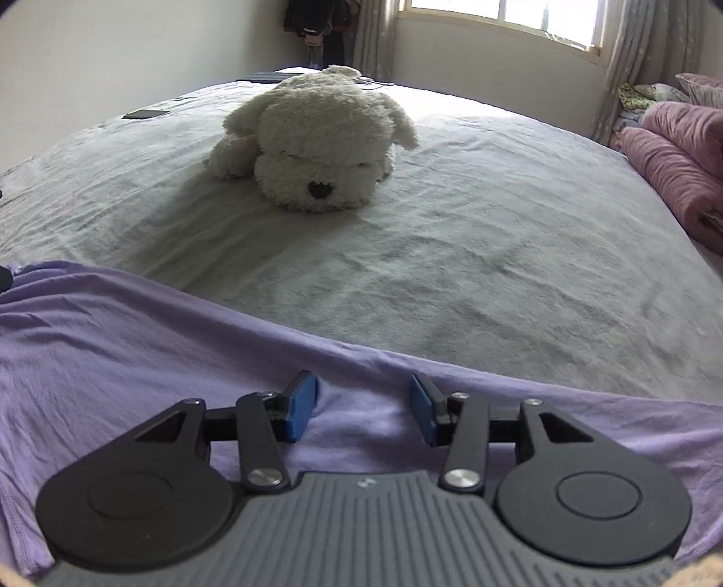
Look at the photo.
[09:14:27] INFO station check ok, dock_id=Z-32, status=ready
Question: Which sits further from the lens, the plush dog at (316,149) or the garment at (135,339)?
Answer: the plush dog

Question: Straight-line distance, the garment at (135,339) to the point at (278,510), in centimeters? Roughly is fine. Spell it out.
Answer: seventeen centimetres

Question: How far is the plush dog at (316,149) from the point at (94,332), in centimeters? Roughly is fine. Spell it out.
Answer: twenty-one centimetres

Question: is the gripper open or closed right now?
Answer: the gripper is open, with a clear gap between its fingers.

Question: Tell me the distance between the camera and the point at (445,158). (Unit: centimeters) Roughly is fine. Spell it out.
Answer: forty-four centimetres

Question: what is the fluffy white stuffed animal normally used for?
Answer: it's normally used for cuddling or playing with.

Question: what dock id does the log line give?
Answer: the dock id in the log is Z-32.

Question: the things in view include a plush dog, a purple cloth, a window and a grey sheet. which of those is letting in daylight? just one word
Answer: window

